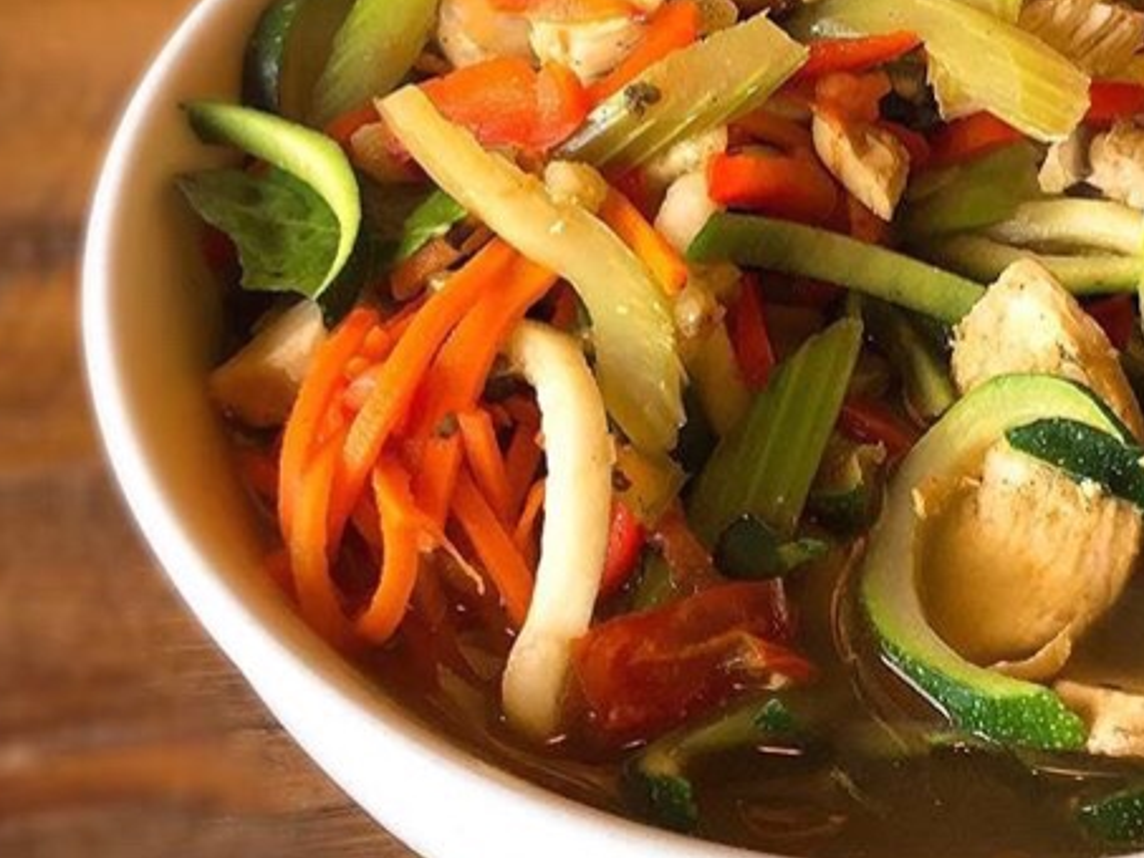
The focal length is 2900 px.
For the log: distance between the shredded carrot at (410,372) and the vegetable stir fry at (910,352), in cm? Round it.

About 7cm

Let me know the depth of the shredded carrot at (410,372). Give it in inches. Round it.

About 14in

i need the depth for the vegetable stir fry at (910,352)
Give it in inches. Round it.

About 15in

